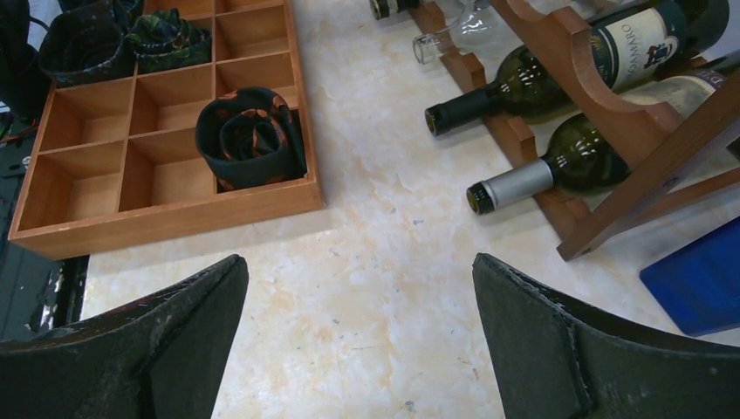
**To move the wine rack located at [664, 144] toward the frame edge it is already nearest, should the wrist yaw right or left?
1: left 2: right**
1: left

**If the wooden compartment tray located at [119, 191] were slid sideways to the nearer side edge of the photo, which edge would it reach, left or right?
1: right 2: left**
2: left

